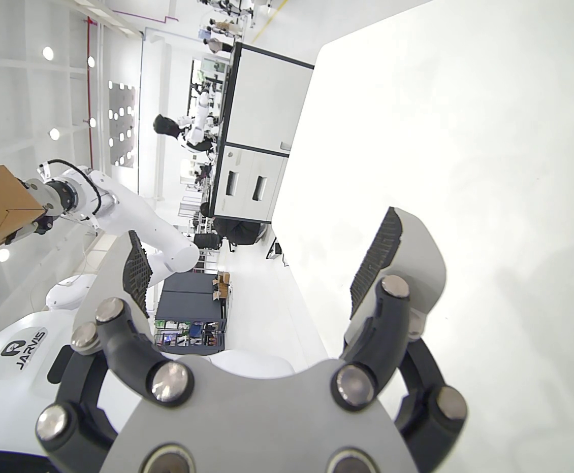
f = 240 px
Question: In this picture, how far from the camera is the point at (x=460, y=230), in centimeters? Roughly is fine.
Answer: 27cm

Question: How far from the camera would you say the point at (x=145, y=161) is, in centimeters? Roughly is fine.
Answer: 637cm

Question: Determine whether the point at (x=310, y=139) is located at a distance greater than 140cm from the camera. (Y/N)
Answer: N

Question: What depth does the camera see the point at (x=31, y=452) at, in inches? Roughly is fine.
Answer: 11in

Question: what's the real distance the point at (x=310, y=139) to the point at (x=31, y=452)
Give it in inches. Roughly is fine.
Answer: 31in

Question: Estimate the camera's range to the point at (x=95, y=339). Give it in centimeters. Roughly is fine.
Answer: 7cm

